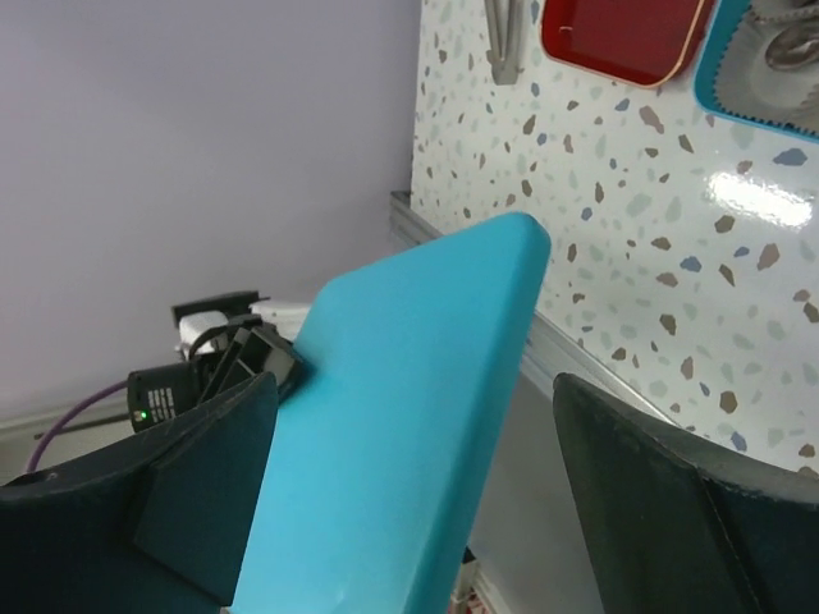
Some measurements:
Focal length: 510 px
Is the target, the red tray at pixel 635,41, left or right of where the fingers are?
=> right
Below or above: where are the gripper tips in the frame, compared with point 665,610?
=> above
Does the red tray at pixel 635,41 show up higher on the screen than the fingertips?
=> yes
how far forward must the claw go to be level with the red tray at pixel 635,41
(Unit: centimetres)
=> 34.9
